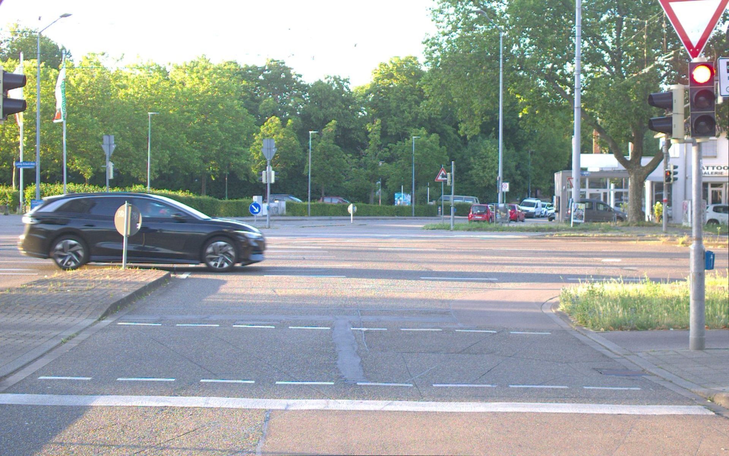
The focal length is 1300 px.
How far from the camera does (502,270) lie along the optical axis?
27380 mm

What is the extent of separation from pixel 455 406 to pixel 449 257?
68.0 feet

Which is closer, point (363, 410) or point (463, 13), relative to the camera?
point (363, 410)

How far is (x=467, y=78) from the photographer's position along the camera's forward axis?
68.8 meters

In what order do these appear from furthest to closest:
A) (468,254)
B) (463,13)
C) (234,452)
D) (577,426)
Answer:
(463,13)
(468,254)
(577,426)
(234,452)

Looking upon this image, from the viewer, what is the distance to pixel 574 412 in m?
10.1

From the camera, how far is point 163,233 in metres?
25.8

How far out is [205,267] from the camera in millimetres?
25949

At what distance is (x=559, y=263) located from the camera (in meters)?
29.7

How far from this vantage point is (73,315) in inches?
639

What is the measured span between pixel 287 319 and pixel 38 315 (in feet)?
10.3

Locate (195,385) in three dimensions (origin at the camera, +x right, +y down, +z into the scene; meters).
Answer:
(-1.44, 1.39, 11.23)

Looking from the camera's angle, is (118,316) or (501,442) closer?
(501,442)

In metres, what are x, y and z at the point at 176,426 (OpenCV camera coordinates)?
(-1.30, 1.42, 9.14)

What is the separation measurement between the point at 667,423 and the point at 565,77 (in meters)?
63.2

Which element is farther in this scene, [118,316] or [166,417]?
[118,316]

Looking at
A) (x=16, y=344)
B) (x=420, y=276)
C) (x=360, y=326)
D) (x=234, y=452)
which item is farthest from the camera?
(x=420, y=276)

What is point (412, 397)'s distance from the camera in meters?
10.8

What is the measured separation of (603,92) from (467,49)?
7.59m

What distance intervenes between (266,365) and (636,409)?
154 inches

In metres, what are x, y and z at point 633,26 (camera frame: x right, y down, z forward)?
(14.05, -10.12, 67.41)

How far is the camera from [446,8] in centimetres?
6969

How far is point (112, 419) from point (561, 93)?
5744 centimetres
